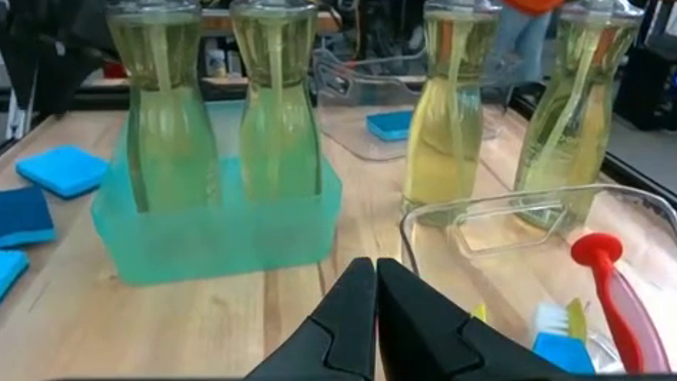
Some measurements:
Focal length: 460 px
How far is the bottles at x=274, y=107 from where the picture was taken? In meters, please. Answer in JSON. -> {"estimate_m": 0.346}
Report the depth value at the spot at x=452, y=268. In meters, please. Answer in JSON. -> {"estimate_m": 0.385}
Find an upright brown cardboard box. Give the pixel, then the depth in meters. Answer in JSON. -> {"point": null, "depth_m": null}
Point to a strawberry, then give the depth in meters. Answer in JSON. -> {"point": null, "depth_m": null}
